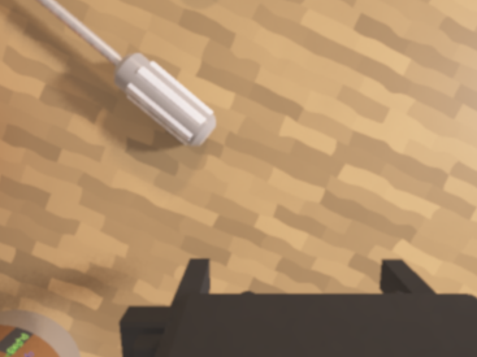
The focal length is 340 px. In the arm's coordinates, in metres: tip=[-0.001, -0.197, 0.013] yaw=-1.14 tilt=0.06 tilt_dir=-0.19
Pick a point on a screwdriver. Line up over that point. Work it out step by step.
Screwdriver: at (137, 77)
Spot straight below the gripper: (277, 227)
Offset right in the image ≈ -0.066 m
Offset up in the image ≈ 0.077 m
Image right, in the arm's axes = (cos(yaw), sin(yaw)) = (cos(-1.14), sin(-1.14)) = (0.418, -0.909)
Image up, in the arm's axes = (-sin(yaw), cos(yaw)) = (0.909, 0.418)
Move = offset right × image right + offset up × image up = -0.066 × (0.418, -0.909) + 0.077 × (0.909, 0.418) = (0.042, 0.092) m
New position = tip + move = (-0.001, -0.197) + (0.042, 0.092) = (0.041, -0.105) m
Length of the move = √(0.042² + 0.092²) = 0.101 m
Lined up before the move (within 0.02 m)? 0.101 ≥ 0.02, so no
